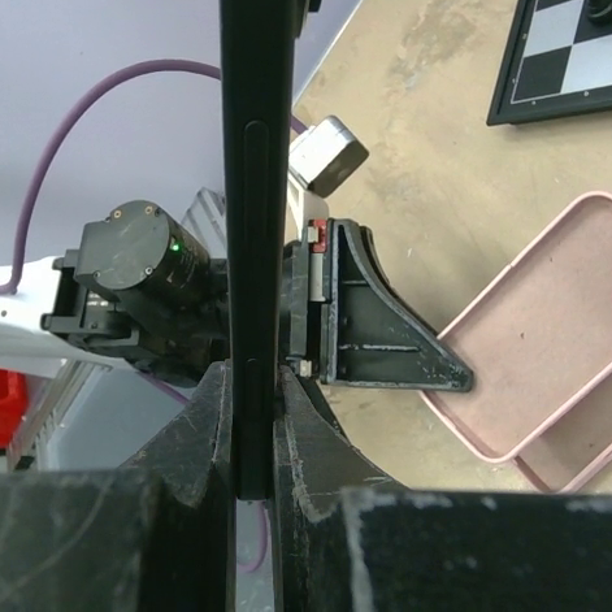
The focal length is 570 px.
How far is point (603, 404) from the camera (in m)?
0.322
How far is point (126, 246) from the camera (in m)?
0.318
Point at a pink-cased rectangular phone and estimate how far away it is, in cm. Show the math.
Location: (591, 290)
Endpoints: (505, 268), (607, 374)
Size in pixels = sqrt((607 - 505)**2 + (374 - 268)**2) = 147 px
Real size ~ 7.6 cm
Depth = focal length * real size / size in pixels = 570 * 7.6 / 147 = 29.5 cm
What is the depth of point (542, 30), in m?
0.398
